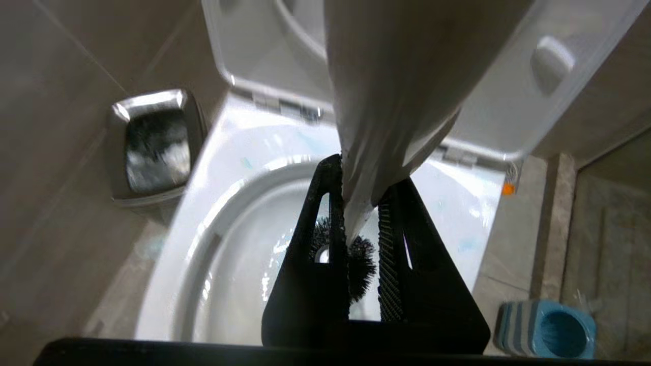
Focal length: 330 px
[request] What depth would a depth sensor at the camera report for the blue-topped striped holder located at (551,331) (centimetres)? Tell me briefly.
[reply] The blue-topped striped holder located at (551,331) has a depth from the camera of 59.6 cm.
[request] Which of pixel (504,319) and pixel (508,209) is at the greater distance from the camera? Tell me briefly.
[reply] When pixel (504,319) and pixel (508,209) are compared by camera distance, the farther is pixel (508,209).
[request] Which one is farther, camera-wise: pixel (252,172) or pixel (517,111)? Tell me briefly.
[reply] Given pixel (252,172) and pixel (517,111), the farther one from the lens is pixel (252,172).
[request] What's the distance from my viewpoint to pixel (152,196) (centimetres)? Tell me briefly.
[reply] From the viewpoint of this photo, pixel (152,196) is 55.9 cm away.
